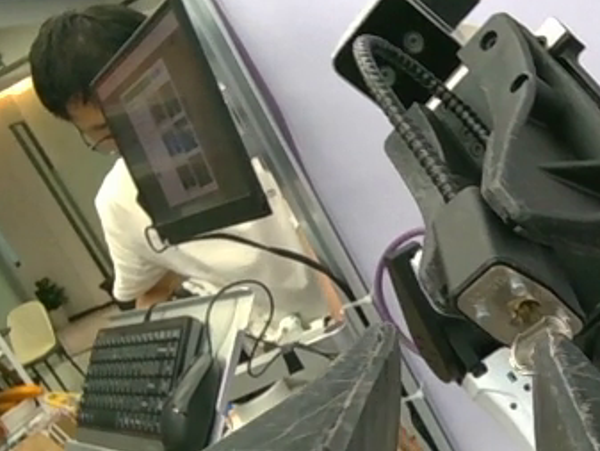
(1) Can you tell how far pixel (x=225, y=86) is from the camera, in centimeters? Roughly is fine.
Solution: 85 centimeters.
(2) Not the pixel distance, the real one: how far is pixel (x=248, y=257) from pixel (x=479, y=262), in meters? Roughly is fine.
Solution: 0.75 meters.
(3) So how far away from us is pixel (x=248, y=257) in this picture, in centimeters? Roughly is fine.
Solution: 91 centimeters.
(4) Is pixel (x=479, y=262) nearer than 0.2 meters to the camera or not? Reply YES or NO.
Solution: YES.
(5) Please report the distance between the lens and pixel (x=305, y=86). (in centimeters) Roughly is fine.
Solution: 84 centimeters.
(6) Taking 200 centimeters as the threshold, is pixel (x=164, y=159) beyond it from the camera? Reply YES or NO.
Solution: NO.
